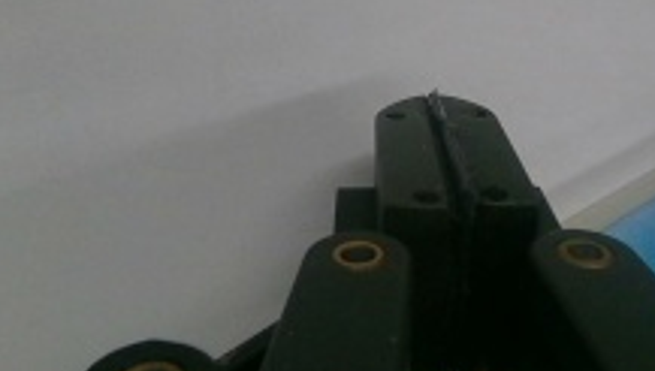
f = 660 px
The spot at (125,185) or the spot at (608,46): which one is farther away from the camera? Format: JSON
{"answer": "spot at (608,46)"}
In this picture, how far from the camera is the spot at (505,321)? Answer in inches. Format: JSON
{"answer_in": 3.2}
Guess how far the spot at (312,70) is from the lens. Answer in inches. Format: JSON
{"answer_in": 4.6}
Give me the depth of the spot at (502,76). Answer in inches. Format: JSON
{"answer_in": 4.9}
